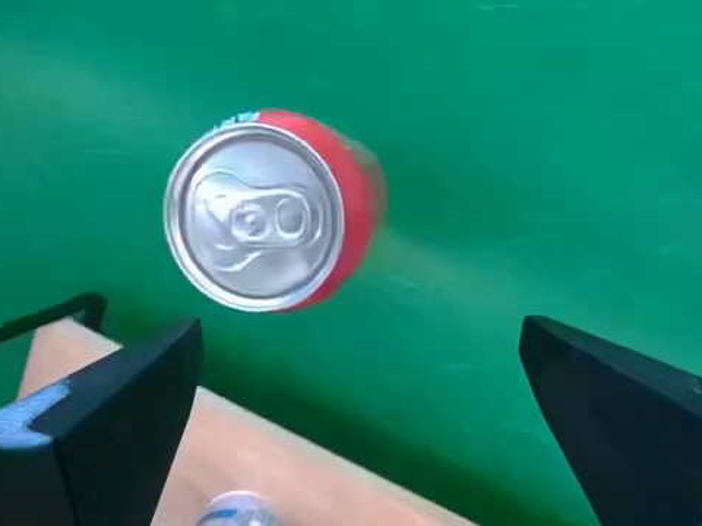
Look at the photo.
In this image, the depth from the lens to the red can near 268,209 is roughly 147 mm.
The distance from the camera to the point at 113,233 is 293 mm.
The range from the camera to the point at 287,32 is 247 mm.
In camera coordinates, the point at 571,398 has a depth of 98 mm.
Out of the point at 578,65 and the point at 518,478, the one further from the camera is the point at 518,478.
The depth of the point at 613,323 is 254 mm.
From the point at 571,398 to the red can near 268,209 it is 96 mm.
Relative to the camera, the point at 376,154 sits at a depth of 255 mm.
